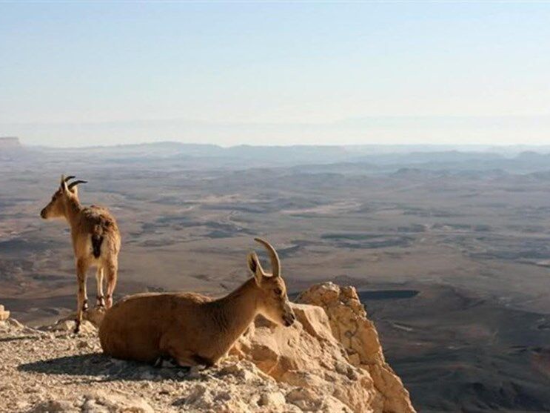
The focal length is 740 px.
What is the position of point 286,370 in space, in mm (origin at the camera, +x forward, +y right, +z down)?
(9843, 149, 2190)

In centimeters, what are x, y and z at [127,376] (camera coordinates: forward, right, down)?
(785, -157, 181)

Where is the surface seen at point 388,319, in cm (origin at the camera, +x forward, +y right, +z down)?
(5324, 821, 816)

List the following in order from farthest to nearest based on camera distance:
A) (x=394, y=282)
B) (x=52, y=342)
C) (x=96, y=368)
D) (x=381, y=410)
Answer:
(x=394, y=282)
(x=381, y=410)
(x=52, y=342)
(x=96, y=368)

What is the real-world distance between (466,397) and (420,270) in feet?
139

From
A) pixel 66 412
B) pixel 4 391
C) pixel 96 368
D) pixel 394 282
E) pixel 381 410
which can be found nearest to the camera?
pixel 66 412

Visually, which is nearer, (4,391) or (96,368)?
(4,391)

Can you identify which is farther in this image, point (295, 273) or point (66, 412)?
point (295, 273)

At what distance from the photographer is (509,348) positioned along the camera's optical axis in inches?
1831

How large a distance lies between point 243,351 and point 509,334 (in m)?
44.4

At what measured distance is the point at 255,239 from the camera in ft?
29.1

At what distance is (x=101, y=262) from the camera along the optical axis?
35.7 ft

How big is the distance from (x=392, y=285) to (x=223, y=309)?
60.1 meters

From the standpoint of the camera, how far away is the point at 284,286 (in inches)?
345

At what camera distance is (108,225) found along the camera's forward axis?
11144 mm

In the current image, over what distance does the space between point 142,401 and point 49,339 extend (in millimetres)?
4598

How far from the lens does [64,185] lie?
1295 centimetres

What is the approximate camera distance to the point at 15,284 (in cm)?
6817

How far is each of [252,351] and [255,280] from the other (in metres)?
1.24

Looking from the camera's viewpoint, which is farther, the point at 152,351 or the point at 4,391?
the point at 152,351

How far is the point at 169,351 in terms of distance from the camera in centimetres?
827

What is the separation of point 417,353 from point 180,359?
38.0 meters

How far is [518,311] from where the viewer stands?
57.4 meters
